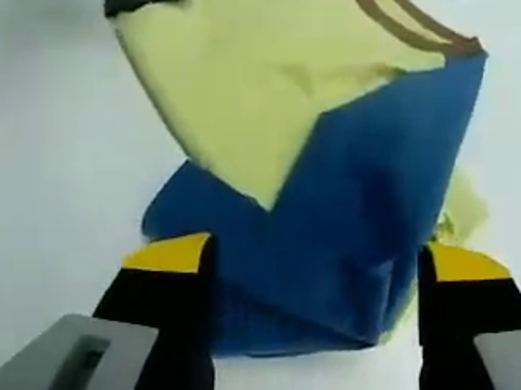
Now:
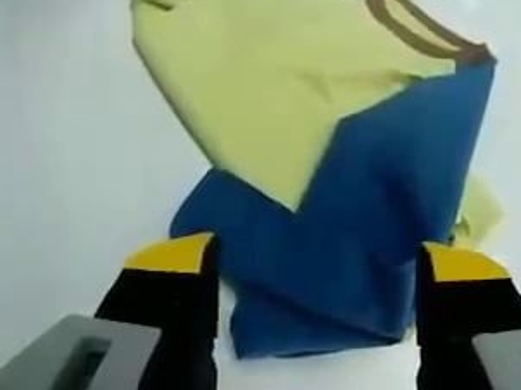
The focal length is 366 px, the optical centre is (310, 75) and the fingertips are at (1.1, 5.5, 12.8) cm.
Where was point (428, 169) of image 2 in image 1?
[412, 166]
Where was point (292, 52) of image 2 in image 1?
[276, 46]
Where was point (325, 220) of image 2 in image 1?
[301, 217]
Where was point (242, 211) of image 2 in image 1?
[215, 208]
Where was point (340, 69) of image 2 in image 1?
[325, 63]
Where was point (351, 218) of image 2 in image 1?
[327, 216]
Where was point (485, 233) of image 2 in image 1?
[470, 233]
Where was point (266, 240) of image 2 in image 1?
[239, 239]
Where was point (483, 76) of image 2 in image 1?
[473, 70]
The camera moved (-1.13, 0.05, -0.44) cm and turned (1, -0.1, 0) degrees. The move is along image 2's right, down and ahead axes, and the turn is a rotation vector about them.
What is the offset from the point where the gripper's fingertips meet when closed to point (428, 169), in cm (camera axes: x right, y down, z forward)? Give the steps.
Match in image 1: (412, 166)
Lens distortion: too large to triangulate
Depth by eye ≈ 19.1 cm
Right of the camera ≈ 6.5 cm
Down from the camera ≈ 5.2 cm
Offset = (right, down, depth) - fingertips = (6.5, 5.2, 19.1) - (1.1, 5.5, 12.8) = (5.4, -0.3, 6.3) cm
Is that point where the fingertips would close? no
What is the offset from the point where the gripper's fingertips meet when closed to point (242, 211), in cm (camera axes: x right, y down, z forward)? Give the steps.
Match in image 1: (215, 208)
Lens distortion: too large to triangulate
Depth by eye ≈ 16.0 cm
Right of the camera ≈ -3.2 cm
Down from the camera ≈ 6.3 cm
Offset = (right, down, depth) - fingertips = (-3.2, 6.3, 16.0) - (1.1, 5.5, 12.8) = (-4.3, 0.8, 3.2) cm
Is that point where the fingertips would close? no
